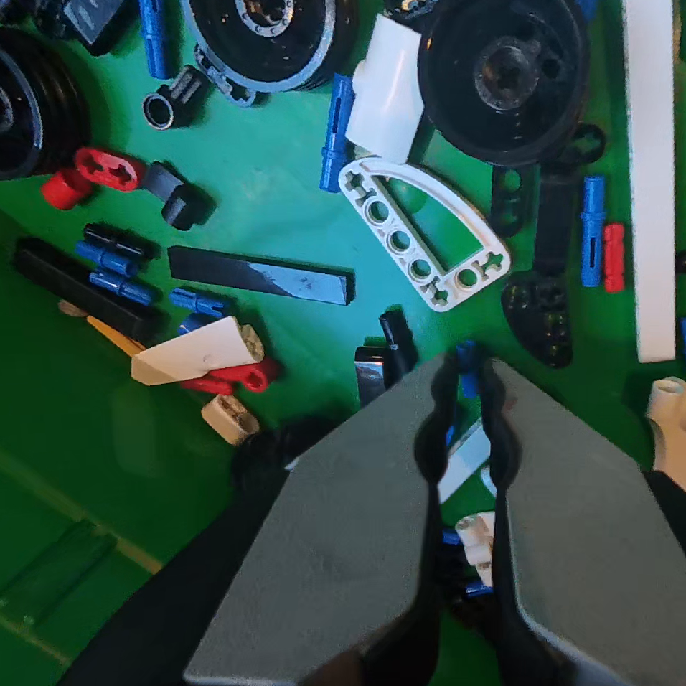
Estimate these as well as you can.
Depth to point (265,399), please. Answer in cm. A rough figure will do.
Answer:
18
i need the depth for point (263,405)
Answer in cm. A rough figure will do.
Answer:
18
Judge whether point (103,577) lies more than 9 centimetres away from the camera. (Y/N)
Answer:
Y
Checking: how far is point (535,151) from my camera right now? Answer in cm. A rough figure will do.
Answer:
11
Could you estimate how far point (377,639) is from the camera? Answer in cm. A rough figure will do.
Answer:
7
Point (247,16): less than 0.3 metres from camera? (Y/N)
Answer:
Y
